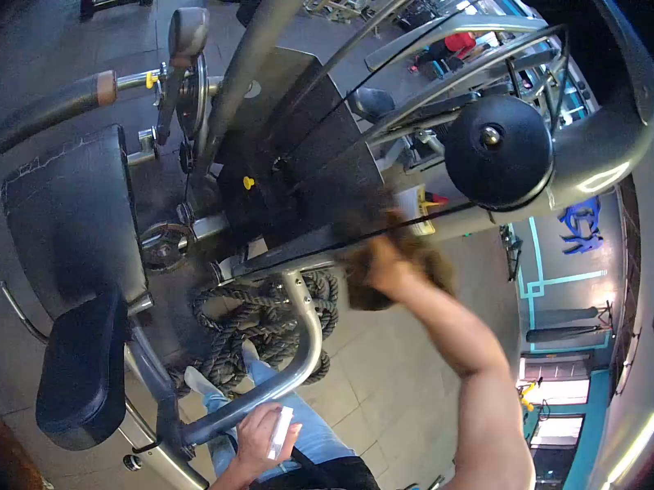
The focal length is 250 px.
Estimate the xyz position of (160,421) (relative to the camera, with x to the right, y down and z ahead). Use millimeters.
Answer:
(-616, 677, 615)

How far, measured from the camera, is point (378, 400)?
163.9 centimetres

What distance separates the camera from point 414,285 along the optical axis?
0.34m

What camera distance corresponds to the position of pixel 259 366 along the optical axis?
97.5 centimetres

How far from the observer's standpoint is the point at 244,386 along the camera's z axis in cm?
105.0

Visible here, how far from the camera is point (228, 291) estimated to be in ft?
3.77

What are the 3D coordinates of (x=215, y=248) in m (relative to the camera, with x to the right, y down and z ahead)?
(-0.534, 0.018, 1.124)

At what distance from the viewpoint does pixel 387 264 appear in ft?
1.14

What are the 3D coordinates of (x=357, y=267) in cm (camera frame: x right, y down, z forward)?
(4.5, 3.3, 37.2)

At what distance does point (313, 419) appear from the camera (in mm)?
577

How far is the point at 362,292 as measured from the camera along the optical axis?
17.33 inches

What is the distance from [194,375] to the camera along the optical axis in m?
0.96

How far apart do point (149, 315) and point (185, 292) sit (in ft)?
0.74
